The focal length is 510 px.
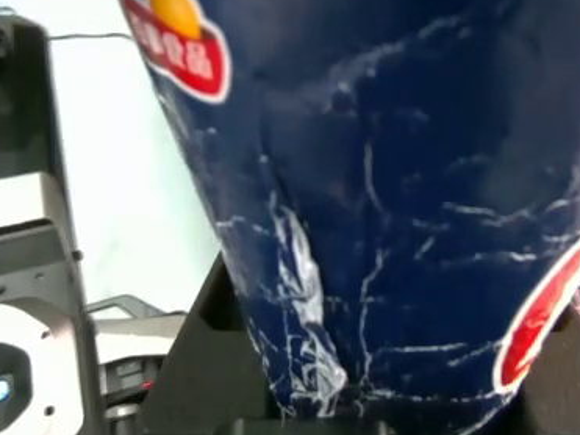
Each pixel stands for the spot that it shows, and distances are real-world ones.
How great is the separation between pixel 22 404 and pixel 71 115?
4.313 feet

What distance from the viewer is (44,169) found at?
46.3cm

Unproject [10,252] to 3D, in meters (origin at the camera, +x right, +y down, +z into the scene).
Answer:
(-0.231, 0.029, 0.440)

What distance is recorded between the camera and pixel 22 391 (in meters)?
0.40

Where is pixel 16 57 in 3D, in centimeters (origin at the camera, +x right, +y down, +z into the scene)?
(-26.7, -15.7, 51.1)

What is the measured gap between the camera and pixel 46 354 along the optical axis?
0.41m

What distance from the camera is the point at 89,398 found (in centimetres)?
40.3

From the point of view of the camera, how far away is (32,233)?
1.435ft

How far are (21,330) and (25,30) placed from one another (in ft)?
1.00

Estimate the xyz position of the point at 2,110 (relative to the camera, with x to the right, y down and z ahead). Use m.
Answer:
(-0.265, -0.099, 0.486)

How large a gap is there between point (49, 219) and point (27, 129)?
0.10 metres

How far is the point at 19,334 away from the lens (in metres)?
0.41

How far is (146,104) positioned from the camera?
1.53 meters

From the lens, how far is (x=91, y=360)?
1.375 feet

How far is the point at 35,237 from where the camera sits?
439 mm
